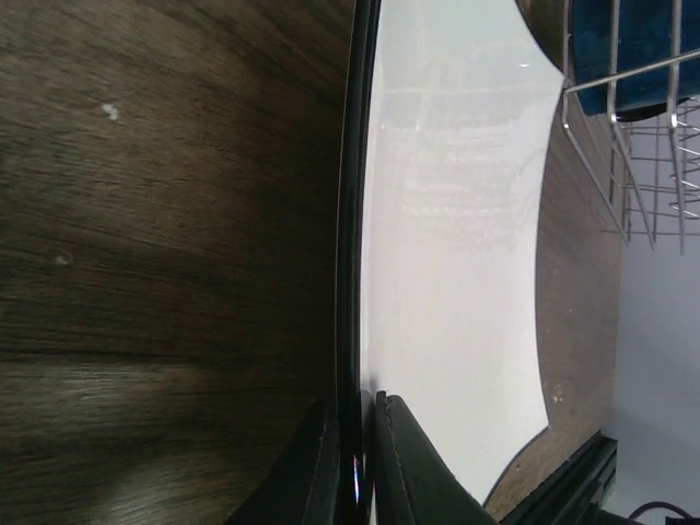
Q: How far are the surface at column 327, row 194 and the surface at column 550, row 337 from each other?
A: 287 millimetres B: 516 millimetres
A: A
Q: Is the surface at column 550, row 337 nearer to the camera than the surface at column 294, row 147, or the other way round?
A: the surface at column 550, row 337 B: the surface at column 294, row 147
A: B
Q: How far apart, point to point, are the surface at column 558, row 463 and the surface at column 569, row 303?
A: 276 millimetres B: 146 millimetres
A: B
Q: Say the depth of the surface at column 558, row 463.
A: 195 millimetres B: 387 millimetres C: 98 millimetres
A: B
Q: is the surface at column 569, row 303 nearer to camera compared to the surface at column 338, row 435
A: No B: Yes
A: A
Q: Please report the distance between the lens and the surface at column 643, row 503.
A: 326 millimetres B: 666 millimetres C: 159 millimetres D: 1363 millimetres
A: B
